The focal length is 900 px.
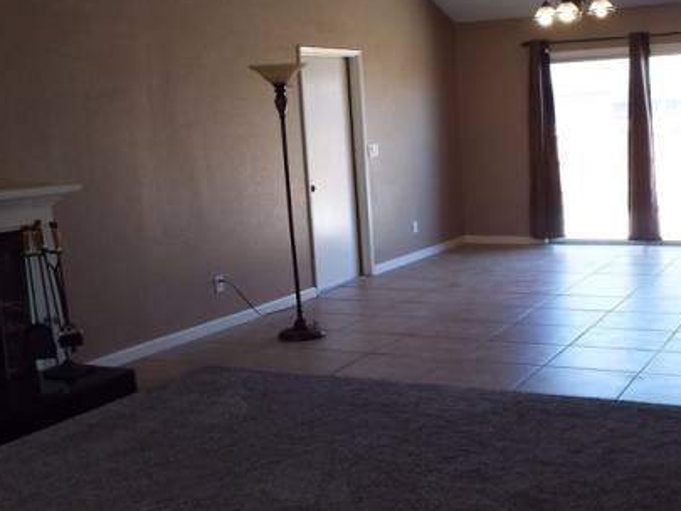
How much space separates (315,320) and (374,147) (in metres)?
2.35

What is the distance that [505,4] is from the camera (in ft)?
29.2

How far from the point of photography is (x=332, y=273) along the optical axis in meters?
7.59

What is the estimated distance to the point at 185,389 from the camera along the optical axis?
4.76 m

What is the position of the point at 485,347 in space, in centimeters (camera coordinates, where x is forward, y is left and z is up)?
(528, -85, -54)

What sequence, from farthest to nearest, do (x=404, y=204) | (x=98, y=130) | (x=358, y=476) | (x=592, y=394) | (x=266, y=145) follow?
(x=404, y=204) > (x=266, y=145) > (x=98, y=130) > (x=592, y=394) > (x=358, y=476)

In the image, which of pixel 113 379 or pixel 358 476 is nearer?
pixel 358 476

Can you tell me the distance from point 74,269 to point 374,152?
12.0 ft

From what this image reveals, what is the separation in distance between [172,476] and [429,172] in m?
6.06

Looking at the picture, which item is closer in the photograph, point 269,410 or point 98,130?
point 269,410

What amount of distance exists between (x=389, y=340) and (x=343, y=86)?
2963mm

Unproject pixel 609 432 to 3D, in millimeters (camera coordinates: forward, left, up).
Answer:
(3681, -1106, -727)

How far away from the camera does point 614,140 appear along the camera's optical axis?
9251 mm

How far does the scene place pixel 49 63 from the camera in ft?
16.1

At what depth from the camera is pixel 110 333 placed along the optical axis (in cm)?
532

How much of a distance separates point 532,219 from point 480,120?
1.21 metres

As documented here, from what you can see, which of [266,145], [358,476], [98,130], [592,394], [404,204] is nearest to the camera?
[358,476]

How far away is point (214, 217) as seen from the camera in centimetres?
610

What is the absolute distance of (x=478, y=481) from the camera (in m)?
3.29

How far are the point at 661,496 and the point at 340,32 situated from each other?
529 centimetres

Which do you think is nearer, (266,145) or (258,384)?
(258,384)

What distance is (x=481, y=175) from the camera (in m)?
9.74

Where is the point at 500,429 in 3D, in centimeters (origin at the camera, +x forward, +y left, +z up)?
(382, -68, -74)
